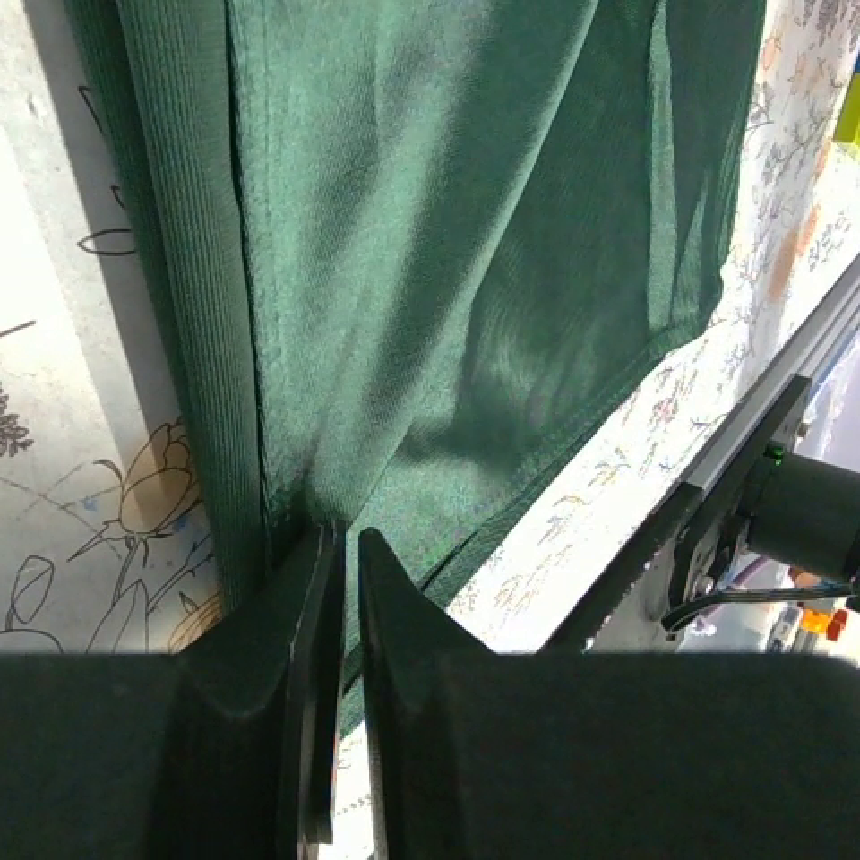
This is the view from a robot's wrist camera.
- Camera view: the cloth @ <454, 165> left or right of the gripper?
[1] left
[2] right
- [2]
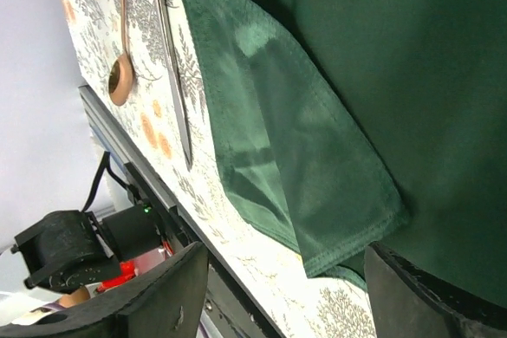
- Camera view: the copper spoon left or right of the gripper?
[1] left
[2] right
- [1]
